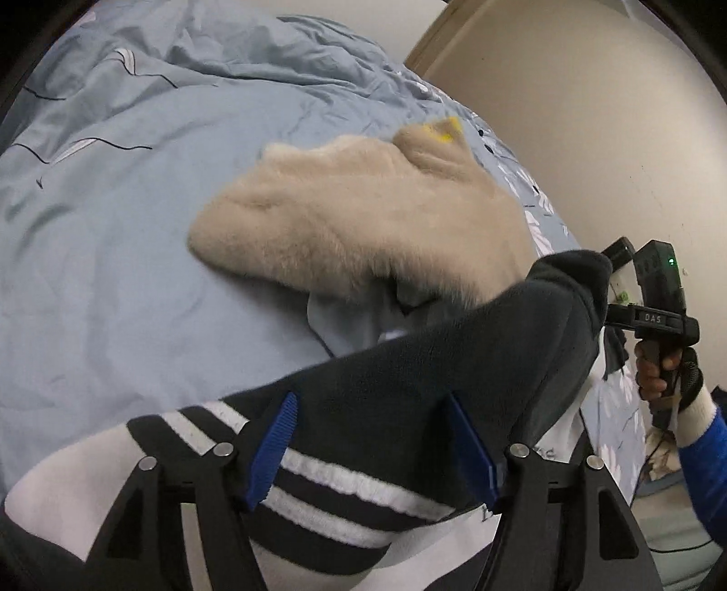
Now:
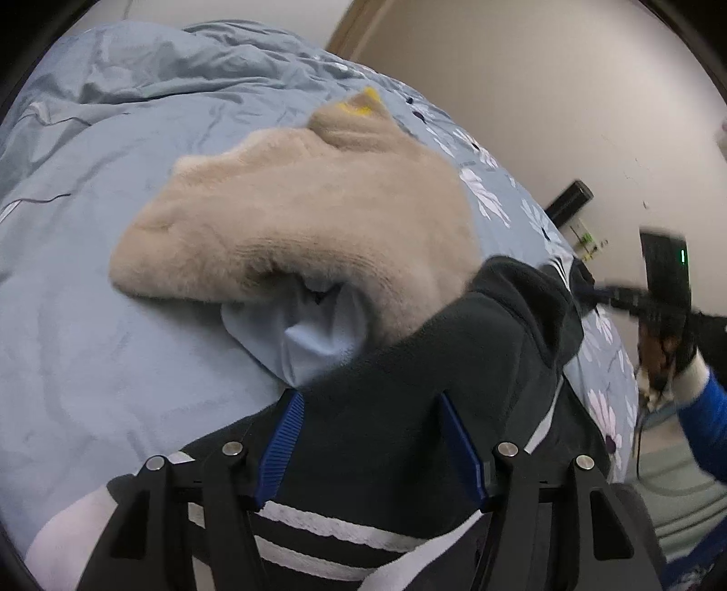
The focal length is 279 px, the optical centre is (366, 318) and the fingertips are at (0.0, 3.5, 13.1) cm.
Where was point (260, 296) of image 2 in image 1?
[363, 297]
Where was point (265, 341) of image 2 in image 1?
[346, 340]
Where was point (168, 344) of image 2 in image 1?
[241, 320]
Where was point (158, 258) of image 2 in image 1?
[256, 235]
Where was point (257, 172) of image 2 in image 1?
[349, 177]
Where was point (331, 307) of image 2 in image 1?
[421, 323]
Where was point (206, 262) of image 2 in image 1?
[316, 251]
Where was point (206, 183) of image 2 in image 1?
[299, 175]
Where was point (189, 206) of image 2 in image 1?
[294, 194]
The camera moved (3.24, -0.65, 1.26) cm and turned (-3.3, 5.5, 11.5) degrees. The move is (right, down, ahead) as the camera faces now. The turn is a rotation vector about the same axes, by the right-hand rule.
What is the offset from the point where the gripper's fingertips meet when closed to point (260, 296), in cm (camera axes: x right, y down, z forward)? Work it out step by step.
In image 1: (363, 297)
Lens distortion: too large to triangulate
Depth by eye ≈ 12.7 cm
Right of the camera ≈ -5.1 cm
Down from the camera ≈ -1.0 cm
From the fingertips = (right, down, depth) - fingertips = (-5.1, -1.0, 12.7) - (0.0, 3.5, 13.1) = (-5.1, -4.5, -0.4) cm
Between the fingers? no
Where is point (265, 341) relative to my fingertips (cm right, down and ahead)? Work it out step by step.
In image 1: (346, 340)
Lens distortion: too large to triangulate
Depth by eye ≈ 15.0 cm
Right of the camera ≈ -5.7 cm
Down from the camera ≈ 1.3 cm
From the fingertips = (right, down, depth) - fingertips = (-5.7, 1.3, 15.0) - (0.0, 3.5, 13.1) = (-5.7, -2.2, 1.9) cm
Between the fingers? no
